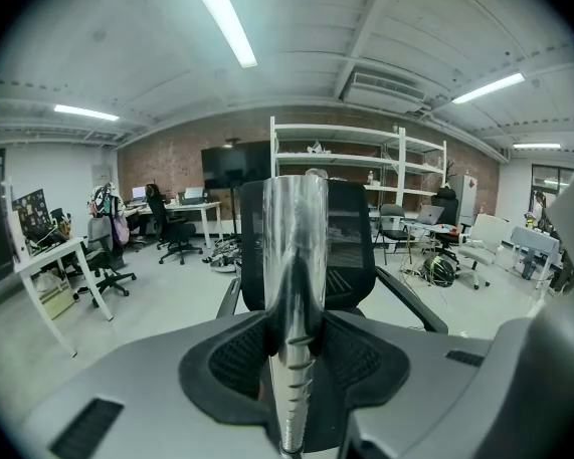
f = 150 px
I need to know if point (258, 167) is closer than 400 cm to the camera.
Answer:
yes
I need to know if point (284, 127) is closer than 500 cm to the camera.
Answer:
yes
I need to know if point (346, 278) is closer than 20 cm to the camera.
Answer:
no
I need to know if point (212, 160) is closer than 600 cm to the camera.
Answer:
yes
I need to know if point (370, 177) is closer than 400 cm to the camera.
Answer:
yes
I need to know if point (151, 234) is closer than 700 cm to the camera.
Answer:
yes
